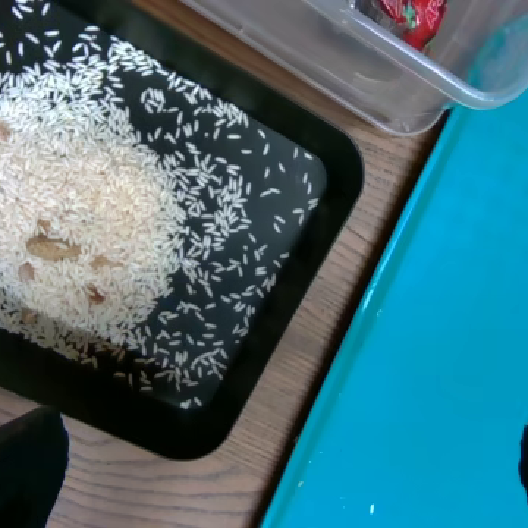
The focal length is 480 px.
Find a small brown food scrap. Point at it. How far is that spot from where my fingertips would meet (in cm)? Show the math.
Where the fingertips would meet: at (291, 434), depth ≈ 9.5 cm
Small brown food scrap: at (49, 248), depth ≈ 25.2 cm
Forward = object depth - fingertip depth = 25.2 - 9.5 = 15.7 cm
Right of the fingertips ≈ -13.1 cm
Down from the fingertips ≈ -4.3 cm
Straight-line distance = √(forward² + right² + down²) = √(15.7² + (-13.1)² + (-4.3)²) = 20.9 cm
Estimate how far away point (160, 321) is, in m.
0.267
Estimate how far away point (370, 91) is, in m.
0.264
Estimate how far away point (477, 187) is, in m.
0.283
